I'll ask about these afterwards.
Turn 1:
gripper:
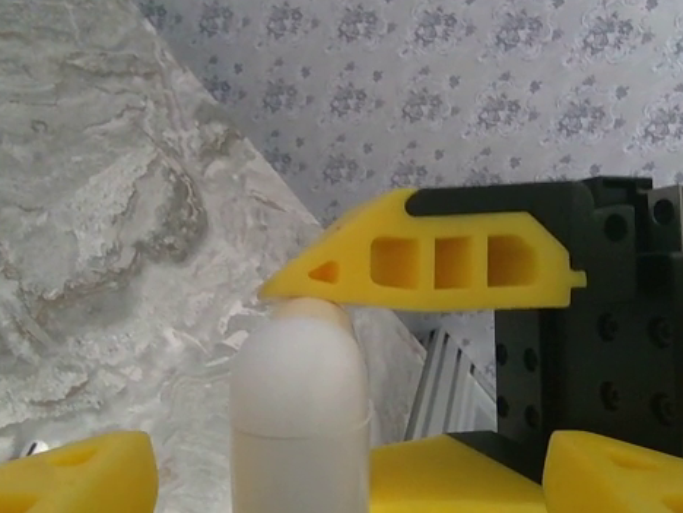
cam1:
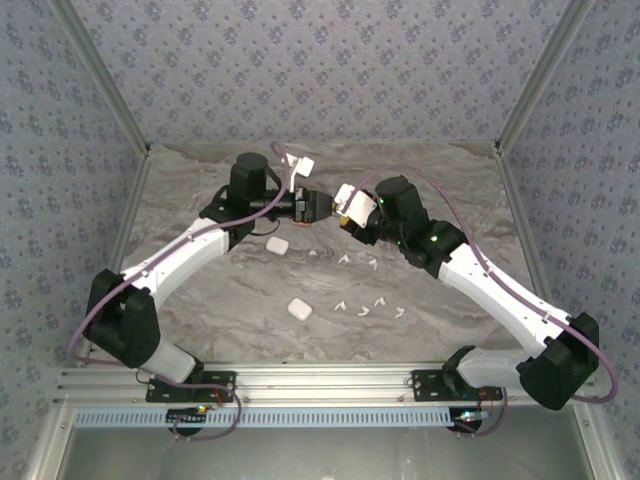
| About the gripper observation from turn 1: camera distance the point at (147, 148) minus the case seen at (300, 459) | 42cm |
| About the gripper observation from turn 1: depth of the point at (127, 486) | 9cm |
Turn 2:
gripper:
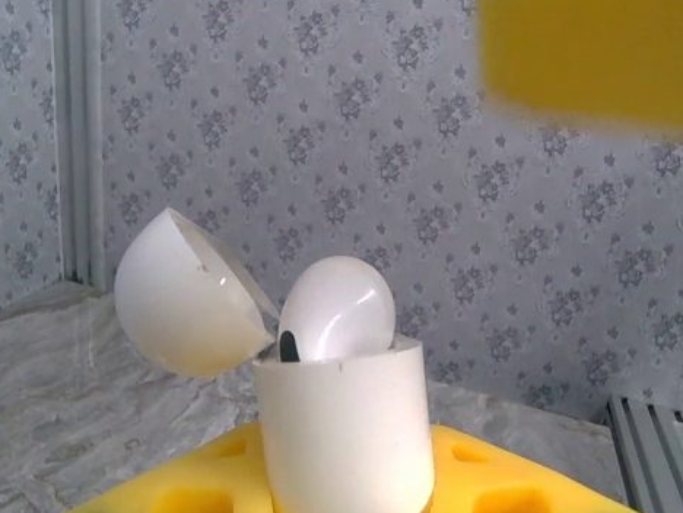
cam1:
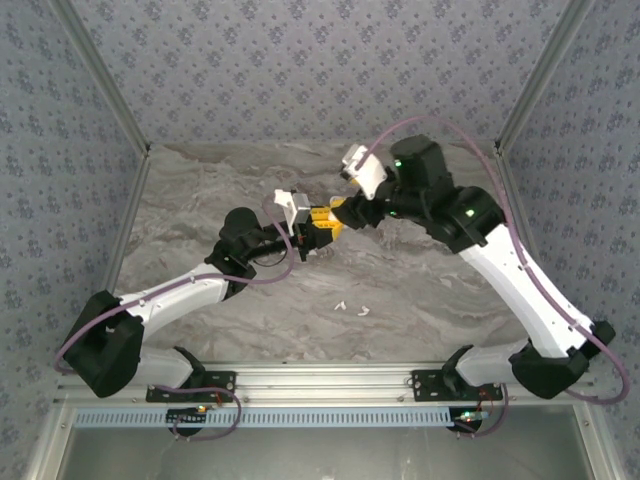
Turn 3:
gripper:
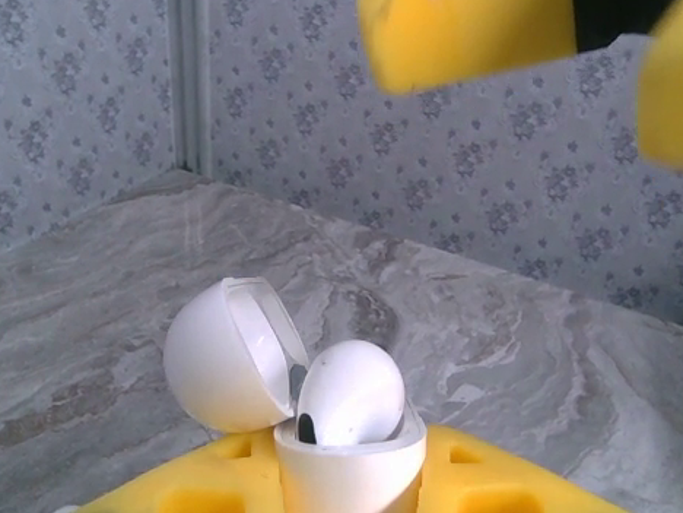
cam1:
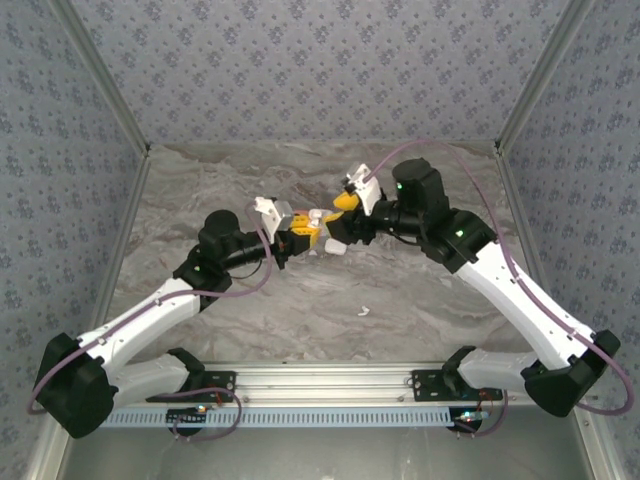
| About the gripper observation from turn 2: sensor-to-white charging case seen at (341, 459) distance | 6cm |
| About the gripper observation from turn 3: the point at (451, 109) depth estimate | 70cm |
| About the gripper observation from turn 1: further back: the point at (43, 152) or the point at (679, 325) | The point at (43, 152) |
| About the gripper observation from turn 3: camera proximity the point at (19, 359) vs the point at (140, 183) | The point at (19, 359) |
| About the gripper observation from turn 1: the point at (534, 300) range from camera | 12cm |
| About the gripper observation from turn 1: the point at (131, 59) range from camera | 55cm |
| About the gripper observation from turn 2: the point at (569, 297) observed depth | 66cm |
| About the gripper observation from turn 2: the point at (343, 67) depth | 64cm |
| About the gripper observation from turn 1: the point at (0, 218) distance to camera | 37cm |
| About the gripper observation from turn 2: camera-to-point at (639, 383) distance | 67cm |
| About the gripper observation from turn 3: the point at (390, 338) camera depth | 56cm |
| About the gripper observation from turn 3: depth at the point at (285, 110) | 79cm |
